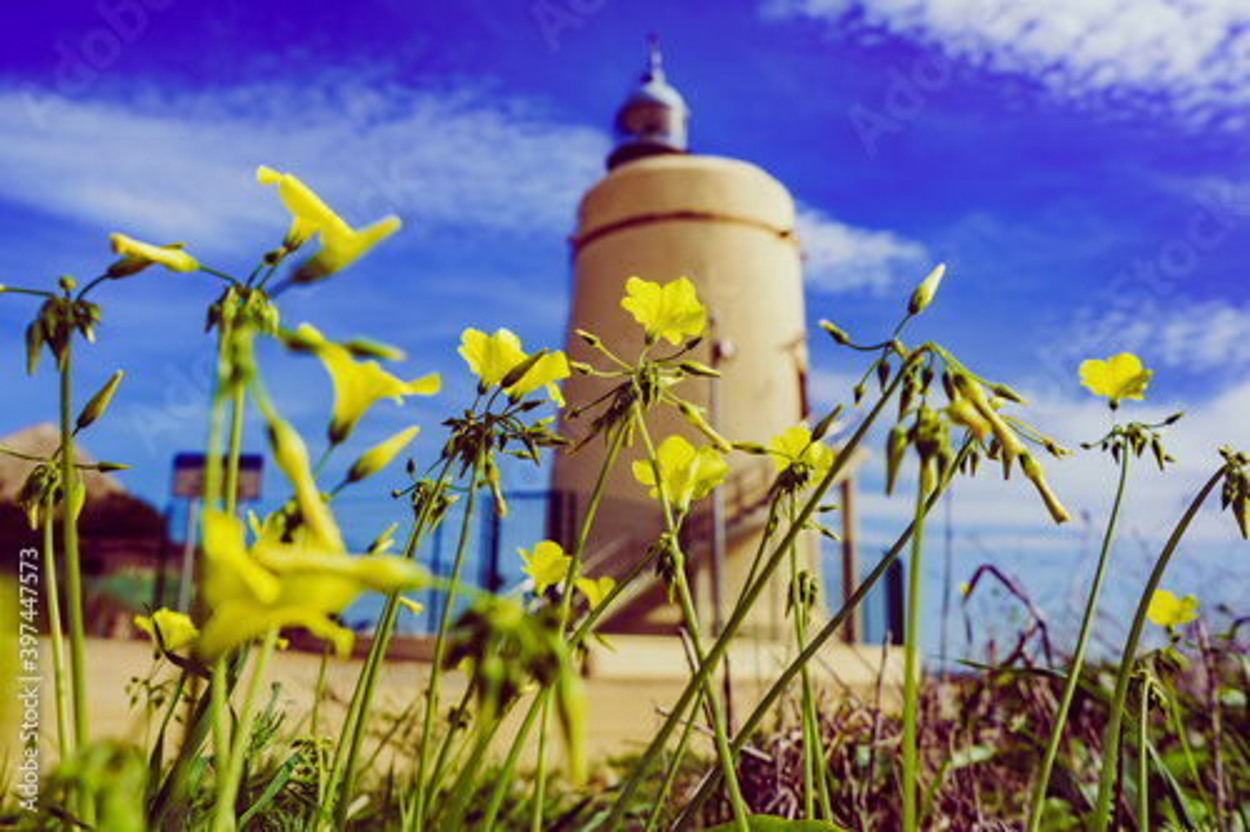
approx. length of the yellow flower @ [286, 585]: 32 millimeters
